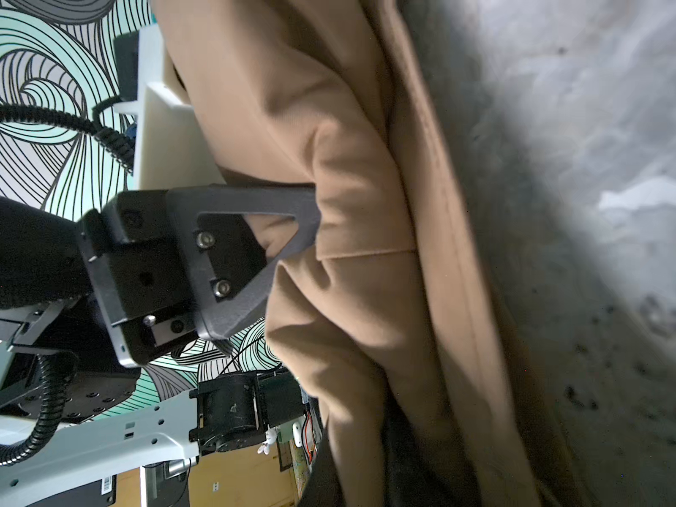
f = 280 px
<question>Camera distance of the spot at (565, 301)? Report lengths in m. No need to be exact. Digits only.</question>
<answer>0.05</answer>
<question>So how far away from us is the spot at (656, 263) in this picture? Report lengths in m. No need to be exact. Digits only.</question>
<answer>0.04</answer>
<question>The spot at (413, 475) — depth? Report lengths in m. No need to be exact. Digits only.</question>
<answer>0.06</answer>
